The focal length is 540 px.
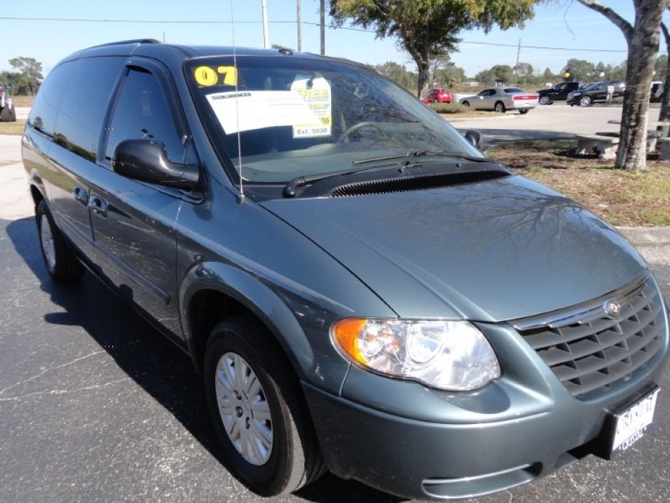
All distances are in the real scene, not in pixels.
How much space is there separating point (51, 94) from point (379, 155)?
3117 mm

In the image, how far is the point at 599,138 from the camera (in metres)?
9.64

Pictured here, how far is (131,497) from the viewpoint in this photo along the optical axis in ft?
7.36

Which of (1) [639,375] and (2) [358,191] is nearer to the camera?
(1) [639,375]

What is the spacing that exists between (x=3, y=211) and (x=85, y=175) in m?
4.95

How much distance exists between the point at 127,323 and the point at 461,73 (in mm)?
77058

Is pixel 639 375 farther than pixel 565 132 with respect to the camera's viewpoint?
No

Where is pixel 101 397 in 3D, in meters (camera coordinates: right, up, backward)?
(-1.30, -0.81, -2.99)

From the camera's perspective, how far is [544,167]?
28.9ft

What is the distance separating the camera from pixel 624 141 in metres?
8.15

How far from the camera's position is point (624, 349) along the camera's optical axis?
195 cm

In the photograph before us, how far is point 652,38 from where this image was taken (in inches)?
296

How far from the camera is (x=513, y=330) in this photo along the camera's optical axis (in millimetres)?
1736

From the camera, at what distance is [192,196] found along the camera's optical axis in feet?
7.95

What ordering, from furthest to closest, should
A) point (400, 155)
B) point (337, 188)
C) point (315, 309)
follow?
point (400, 155) → point (337, 188) → point (315, 309)

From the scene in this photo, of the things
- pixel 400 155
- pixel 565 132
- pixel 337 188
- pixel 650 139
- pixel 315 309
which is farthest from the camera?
pixel 565 132

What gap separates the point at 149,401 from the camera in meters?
2.94

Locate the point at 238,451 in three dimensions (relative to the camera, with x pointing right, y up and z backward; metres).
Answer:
(-0.41, -0.86, -2.32)

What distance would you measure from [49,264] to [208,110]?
3020mm

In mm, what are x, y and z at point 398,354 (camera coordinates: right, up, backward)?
(197, -324, -1701)

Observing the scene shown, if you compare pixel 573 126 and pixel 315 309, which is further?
pixel 573 126

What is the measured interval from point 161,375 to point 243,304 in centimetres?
144

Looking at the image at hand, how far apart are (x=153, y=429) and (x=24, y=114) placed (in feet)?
101
